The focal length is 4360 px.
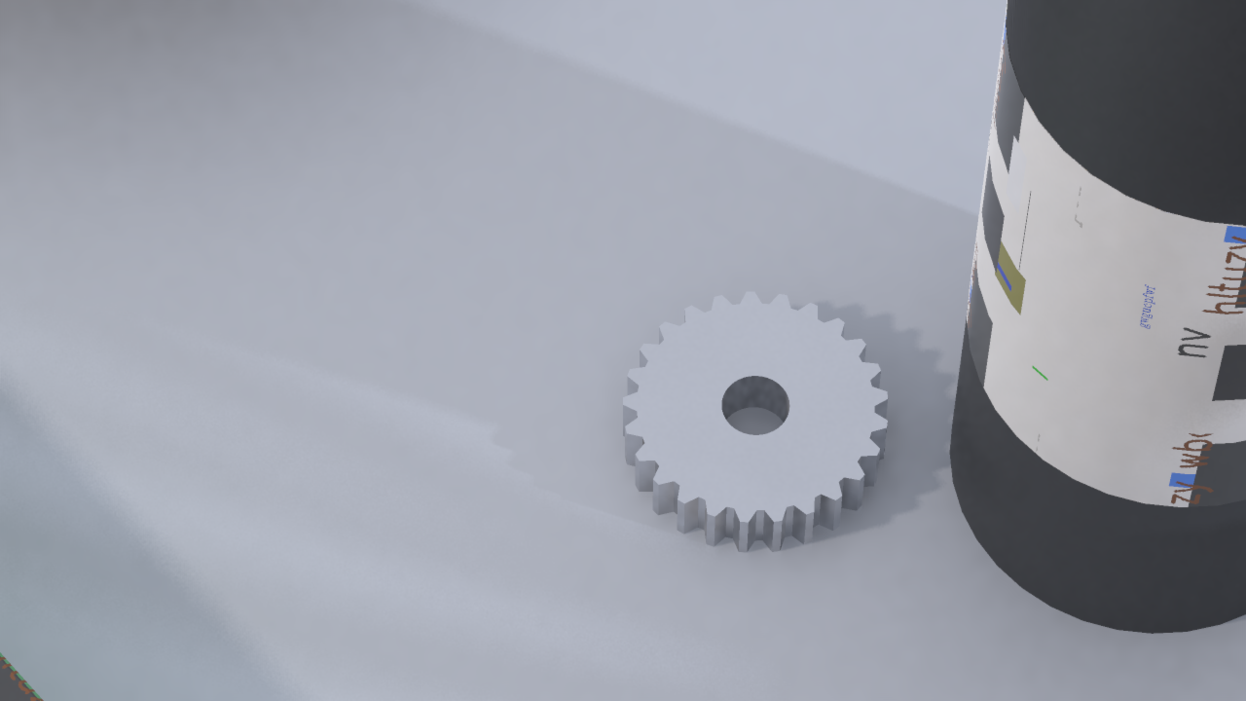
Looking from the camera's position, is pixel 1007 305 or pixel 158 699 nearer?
pixel 1007 305

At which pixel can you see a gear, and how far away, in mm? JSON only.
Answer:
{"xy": [733, 462], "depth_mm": 655}

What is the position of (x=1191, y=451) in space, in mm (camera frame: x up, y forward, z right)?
(-14, 603, 78)

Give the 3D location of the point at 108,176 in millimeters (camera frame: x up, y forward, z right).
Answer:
(28, 692, -82)

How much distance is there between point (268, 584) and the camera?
0.656 meters

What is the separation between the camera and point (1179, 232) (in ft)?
1.824

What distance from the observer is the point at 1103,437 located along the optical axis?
23.85 inches

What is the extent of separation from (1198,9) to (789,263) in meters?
0.168

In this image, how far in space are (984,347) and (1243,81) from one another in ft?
0.325

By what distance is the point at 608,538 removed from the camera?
0.660 metres

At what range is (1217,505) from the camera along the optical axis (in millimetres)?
617

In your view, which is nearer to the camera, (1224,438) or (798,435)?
(1224,438)

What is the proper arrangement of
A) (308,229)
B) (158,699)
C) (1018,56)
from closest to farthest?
(1018,56), (158,699), (308,229)

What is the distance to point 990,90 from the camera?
70.1cm

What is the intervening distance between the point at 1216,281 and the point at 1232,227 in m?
0.013

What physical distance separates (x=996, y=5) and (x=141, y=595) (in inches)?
6.73

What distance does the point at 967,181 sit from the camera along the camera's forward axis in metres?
0.692

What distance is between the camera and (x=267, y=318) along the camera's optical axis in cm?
67.9
